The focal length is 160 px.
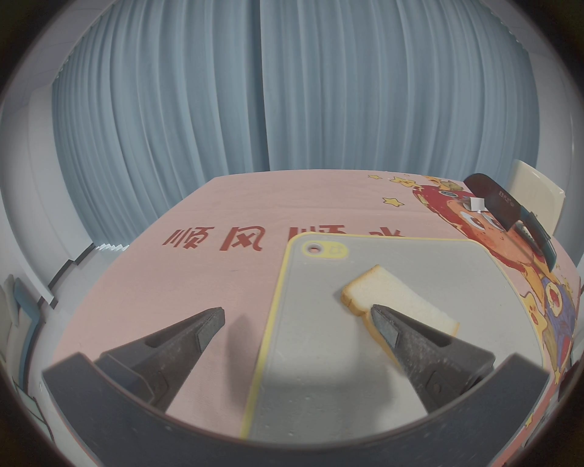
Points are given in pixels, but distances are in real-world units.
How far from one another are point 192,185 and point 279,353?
1.244 metres

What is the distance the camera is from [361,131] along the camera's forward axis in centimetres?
74.8

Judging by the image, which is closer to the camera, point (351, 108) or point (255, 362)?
point (255, 362)

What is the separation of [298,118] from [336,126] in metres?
0.214

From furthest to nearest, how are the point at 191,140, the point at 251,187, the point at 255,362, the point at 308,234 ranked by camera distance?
1. the point at 191,140
2. the point at 251,187
3. the point at 308,234
4. the point at 255,362

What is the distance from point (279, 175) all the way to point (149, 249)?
0.327 metres

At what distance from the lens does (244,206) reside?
0.251 m

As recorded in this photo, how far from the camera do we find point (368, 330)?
3.30 inches

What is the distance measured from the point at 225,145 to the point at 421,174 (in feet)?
4.148

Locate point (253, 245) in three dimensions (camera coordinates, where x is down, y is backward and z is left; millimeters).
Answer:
(12, -166, 41)

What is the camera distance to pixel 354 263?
132 mm

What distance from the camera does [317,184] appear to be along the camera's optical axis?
322mm

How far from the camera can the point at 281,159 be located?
858 millimetres

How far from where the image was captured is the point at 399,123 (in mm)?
686

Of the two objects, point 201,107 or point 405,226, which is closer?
point 405,226

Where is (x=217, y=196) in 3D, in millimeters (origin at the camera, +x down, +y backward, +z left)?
(-76, -303, 152)

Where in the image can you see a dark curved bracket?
[293,458]

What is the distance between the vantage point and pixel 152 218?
117.8cm
